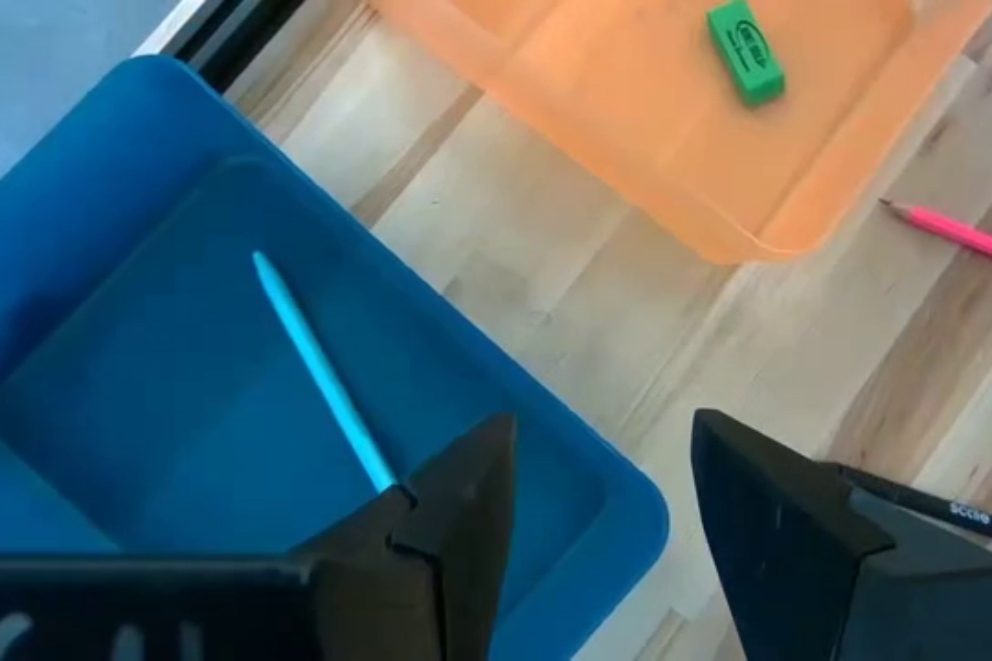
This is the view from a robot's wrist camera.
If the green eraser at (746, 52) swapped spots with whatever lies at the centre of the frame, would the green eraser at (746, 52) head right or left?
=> left
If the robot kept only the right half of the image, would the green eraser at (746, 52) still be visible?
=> yes
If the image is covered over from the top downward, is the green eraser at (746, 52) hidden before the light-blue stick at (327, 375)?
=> yes
